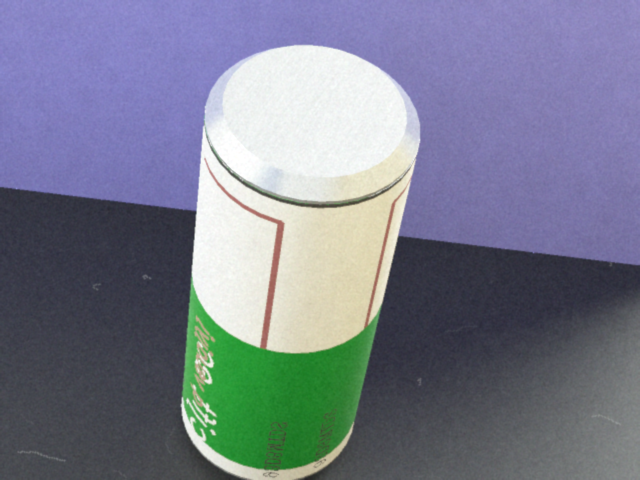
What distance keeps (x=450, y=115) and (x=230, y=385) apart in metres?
0.119

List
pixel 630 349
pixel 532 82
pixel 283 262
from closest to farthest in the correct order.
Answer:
1. pixel 283 262
2. pixel 532 82
3. pixel 630 349

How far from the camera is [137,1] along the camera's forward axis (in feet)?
1.491

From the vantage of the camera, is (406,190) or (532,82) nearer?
(406,190)

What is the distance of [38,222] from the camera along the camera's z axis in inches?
20.19

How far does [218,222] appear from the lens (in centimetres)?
38.0

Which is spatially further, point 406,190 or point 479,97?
point 479,97

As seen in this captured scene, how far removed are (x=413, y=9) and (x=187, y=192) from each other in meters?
0.111

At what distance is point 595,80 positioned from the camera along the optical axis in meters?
0.467

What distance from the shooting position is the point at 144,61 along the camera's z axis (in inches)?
18.61

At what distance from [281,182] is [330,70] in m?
0.039

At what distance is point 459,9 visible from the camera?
44.9 cm

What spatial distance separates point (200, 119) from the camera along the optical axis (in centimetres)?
49.0

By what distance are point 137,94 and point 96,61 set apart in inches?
0.70

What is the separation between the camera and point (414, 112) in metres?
0.379

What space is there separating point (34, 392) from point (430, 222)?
14.5 centimetres

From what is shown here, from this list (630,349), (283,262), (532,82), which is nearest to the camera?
(283,262)

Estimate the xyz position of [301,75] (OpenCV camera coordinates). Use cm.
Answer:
(-0.5, -4.1, 37.9)

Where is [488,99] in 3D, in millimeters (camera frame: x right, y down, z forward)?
(52, -44, 476)

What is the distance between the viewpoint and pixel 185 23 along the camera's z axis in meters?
0.460

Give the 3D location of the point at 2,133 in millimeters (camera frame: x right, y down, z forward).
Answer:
(-104, -35, 501)

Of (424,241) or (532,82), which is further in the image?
(424,241)

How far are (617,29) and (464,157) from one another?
70mm
